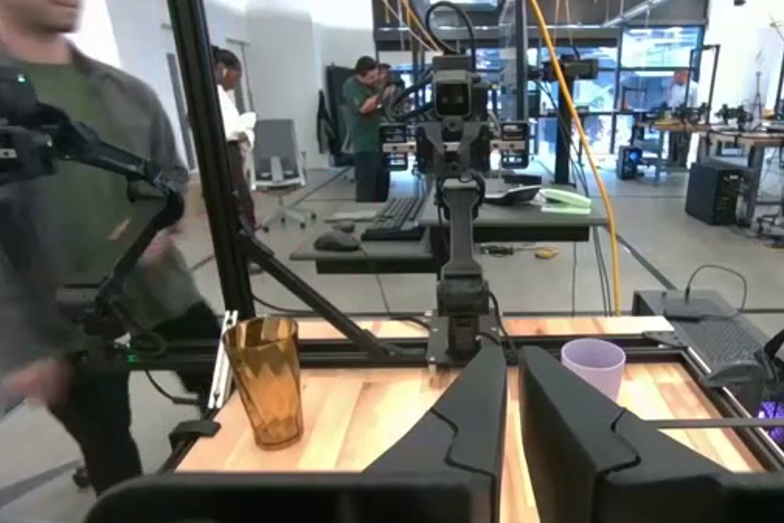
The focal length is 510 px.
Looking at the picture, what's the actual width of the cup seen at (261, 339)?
2.9 inches.
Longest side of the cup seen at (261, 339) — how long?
6.7 inches.
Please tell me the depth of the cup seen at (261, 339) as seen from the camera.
25.3 inches.
